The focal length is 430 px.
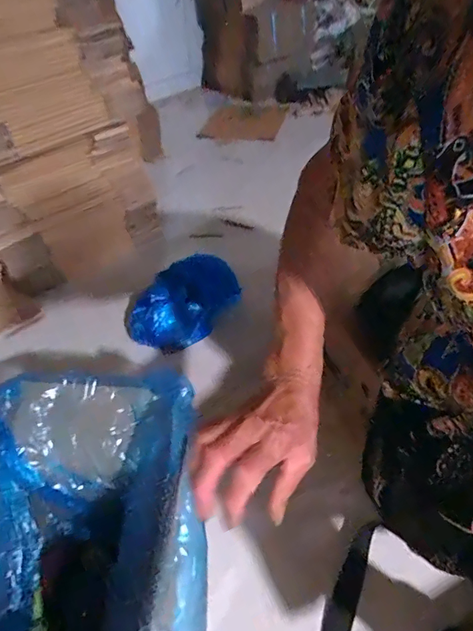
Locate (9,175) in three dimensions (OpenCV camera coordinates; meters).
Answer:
(-0.437, -0.269, 0.814)

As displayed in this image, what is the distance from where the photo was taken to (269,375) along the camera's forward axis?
0.42 meters

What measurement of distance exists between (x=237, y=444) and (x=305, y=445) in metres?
0.07

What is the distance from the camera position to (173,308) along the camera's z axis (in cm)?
84.0

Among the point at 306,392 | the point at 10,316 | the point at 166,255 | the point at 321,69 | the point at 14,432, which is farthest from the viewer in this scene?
the point at 321,69

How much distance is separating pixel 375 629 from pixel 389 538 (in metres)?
0.11

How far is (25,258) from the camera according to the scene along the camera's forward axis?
92.6cm

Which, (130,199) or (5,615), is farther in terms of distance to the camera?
(130,199)

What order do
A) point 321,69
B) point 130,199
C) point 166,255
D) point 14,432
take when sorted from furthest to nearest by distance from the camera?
point 321,69
point 166,255
point 130,199
point 14,432

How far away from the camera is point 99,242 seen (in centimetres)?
104.8

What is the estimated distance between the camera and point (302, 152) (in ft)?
5.89

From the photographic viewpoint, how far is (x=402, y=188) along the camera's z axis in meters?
0.26

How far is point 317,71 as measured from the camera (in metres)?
2.25

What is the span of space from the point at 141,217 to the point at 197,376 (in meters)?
0.51

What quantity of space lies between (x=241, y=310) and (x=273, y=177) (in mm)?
894

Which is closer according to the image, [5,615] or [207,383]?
[5,615]

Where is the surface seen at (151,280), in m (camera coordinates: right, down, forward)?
(-0.238, -0.098, 1.181)

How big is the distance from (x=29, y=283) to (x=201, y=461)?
78.1cm

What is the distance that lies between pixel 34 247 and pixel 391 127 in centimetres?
86.9

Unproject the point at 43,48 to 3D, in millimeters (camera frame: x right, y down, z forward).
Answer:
(-336, -465, 736)

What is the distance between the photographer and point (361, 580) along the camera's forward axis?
560 millimetres

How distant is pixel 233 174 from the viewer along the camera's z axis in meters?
1.53

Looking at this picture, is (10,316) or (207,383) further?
(10,316)
